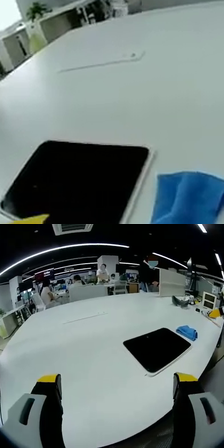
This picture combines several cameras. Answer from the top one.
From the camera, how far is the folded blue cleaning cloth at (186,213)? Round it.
About 21 centimeters

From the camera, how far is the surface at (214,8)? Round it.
About 89 centimeters

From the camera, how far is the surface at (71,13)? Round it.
About 470 centimeters

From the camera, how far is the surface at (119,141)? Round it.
About 38 centimeters

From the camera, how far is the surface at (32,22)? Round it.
About 438 centimeters

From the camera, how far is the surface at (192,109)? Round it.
About 38 centimeters

